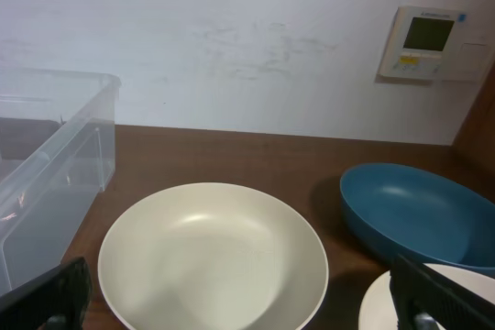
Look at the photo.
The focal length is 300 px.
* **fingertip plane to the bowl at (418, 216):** 281 mm
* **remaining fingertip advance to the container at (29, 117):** 331 mm
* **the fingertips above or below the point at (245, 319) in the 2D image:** Above
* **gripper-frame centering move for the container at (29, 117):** Left: 290 mm; down: 42 mm
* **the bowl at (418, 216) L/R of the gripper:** Right
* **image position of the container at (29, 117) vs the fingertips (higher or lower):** Higher
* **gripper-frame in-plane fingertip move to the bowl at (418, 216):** Right: 261 mm; down: 171 mm
